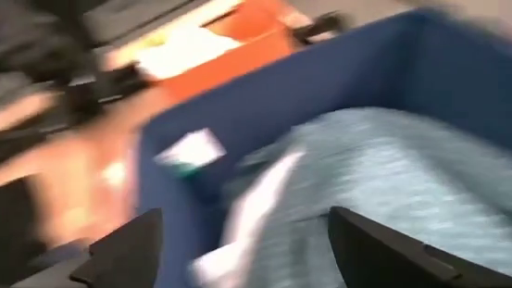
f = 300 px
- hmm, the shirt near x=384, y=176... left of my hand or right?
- I'd say right.
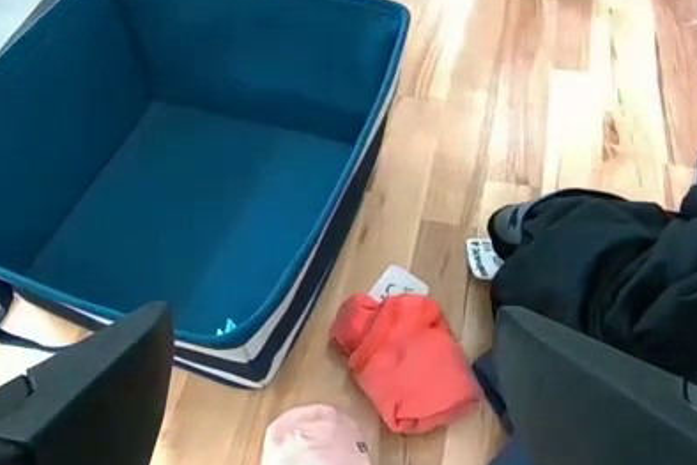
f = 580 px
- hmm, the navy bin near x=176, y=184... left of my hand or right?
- I'd say left.
